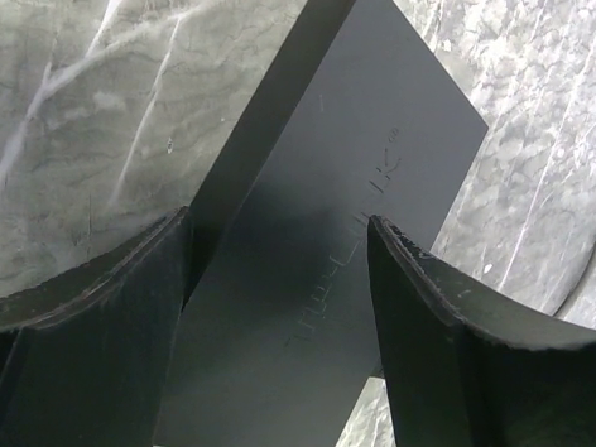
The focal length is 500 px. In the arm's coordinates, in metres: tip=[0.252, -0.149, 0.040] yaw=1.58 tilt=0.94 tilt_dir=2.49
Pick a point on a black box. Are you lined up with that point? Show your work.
Black box: pixel (357, 129)
Spot straight below the gripper: (273, 221)
Error right in the image ~ 0.032 m
Error up in the image ~ 0.027 m
Image right, in the arm's axes = (cos(yaw), sin(yaw)) = (cos(1.58), sin(1.58)) = (-0.009, 1.000)
Image up, in the arm's axes = (-sin(yaw), cos(yaw)) = (-1.000, -0.009)
Move = error right * image right + error up * image up = 0.032 * (-0.009, 1.000) + 0.027 * (-1.000, -0.009) = (-0.027, 0.032) m
Goal = tip + move = (0.252, -0.149) + (-0.027, 0.032) = (0.225, -0.117) m
Distance to move = sqrt((-0.027)**2 + 0.032**2) = 0.042 m
Lined up (within 0.02 m)? 0.042 >= 0.02, so no
